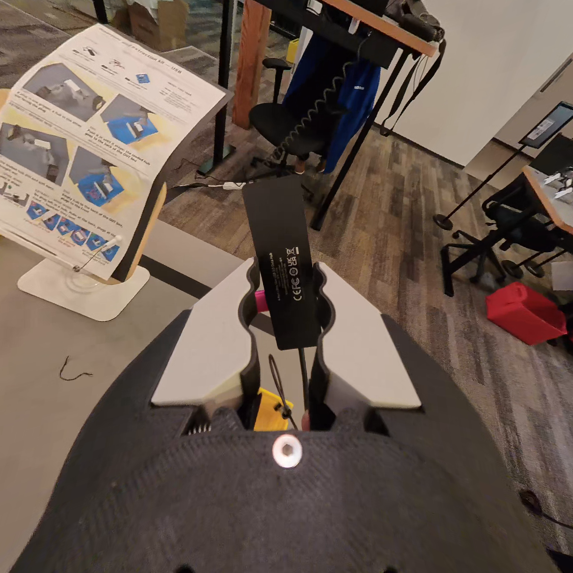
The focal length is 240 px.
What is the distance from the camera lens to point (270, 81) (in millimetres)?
3545

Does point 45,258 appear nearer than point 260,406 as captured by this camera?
No

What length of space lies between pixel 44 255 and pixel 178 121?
332 millimetres

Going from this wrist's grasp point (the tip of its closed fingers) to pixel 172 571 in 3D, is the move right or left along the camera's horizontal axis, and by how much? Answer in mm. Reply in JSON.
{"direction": "left", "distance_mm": 18}

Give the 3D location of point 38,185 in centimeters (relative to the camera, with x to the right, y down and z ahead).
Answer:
(-43.3, -17.7, 42.0)

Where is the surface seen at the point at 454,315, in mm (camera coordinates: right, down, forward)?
(1373, 240, 1960)

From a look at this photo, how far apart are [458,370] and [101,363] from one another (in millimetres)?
1999

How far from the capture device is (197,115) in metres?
0.44

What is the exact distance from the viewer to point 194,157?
82.01 inches

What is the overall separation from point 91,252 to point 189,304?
0.25m

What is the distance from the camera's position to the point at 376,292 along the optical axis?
184.3 cm

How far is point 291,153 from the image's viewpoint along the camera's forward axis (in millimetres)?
1580

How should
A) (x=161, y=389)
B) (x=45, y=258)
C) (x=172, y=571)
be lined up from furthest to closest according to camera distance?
(x=45, y=258) → (x=161, y=389) → (x=172, y=571)

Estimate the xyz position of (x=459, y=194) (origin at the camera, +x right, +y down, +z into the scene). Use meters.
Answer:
(2.390, -1.274, 3.328)

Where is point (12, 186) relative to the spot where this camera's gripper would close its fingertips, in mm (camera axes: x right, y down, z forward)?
(-480, -160, 269)

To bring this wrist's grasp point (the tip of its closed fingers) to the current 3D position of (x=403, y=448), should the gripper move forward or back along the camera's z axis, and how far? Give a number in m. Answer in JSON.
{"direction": "back", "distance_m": 0.102}

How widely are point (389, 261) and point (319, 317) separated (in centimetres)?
218.2

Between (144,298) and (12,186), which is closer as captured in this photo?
(12,186)

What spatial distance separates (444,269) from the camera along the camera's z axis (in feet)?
7.32

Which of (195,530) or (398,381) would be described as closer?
(195,530)

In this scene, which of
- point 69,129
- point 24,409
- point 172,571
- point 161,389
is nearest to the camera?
point 172,571

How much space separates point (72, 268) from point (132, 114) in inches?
11.39

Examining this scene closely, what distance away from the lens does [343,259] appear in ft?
6.35

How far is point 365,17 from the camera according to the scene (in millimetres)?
1011

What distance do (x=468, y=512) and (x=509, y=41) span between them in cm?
469.0

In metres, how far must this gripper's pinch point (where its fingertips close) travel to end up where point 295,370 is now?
0.52

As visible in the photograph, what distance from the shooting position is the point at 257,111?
1.68m
